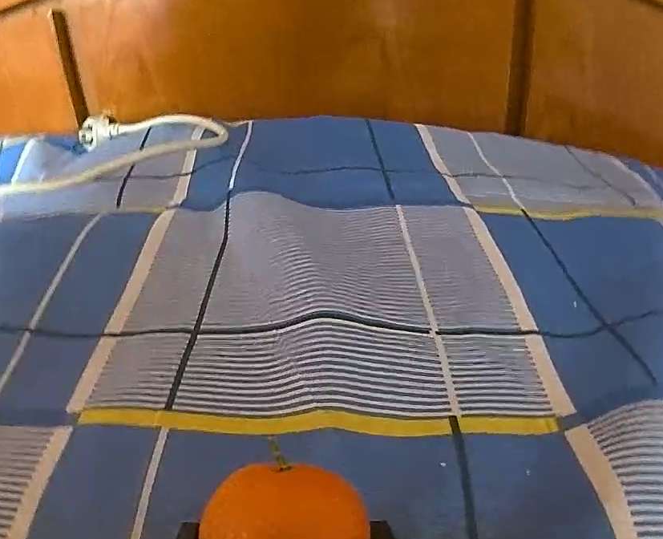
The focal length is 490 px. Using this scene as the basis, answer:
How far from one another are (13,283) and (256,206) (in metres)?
0.137

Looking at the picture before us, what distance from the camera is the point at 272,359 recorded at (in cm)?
17.3

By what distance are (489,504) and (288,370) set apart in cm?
8.2

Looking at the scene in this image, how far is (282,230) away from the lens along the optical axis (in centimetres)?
25.0

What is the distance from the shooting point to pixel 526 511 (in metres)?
0.117

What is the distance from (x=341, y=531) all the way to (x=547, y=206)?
25.8 centimetres

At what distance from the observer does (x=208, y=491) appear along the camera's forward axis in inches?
4.91

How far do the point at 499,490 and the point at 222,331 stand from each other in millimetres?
117

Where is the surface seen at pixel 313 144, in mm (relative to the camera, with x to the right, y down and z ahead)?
(-11, -91, 349)

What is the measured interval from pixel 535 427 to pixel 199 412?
0.111 meters

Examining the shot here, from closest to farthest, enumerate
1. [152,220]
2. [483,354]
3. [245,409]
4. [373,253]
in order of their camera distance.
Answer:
[245,409]
[483,354]
[373,253]
[152,220]

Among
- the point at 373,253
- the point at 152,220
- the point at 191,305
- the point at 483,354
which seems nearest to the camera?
the point at 483,354

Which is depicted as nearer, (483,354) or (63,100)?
(483,354)

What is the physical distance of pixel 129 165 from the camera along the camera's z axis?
33.0cm

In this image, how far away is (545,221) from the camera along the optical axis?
27.0 centimetres

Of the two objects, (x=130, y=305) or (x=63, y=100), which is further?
(x=63, y=100)

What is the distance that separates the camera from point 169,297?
0.681ft

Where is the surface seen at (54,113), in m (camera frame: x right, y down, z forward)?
(-0.253, -0.166, 0.405)

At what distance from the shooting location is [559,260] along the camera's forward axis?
23.5 cm

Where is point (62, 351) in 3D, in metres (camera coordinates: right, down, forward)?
(-0.111, 0.029, 0.181)

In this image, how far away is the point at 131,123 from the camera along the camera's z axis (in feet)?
1.378

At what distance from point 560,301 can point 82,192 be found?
28.7 cm
